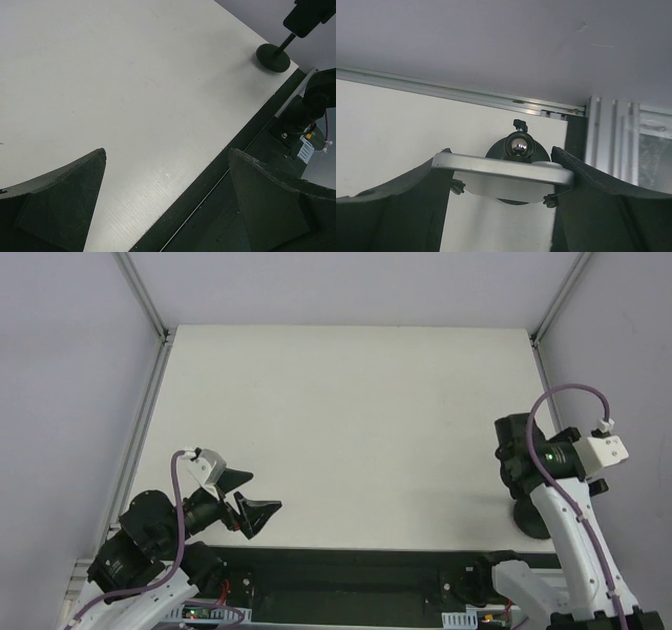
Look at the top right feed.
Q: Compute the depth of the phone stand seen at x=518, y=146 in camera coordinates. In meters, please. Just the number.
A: 0.177
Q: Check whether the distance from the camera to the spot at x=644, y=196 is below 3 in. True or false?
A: True
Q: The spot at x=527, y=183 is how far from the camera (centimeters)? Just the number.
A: 10.3
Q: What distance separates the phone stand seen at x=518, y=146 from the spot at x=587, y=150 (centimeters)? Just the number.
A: 23.0
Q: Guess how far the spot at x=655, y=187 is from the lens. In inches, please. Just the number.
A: 13.2
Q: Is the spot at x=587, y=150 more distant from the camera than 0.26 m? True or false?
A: True
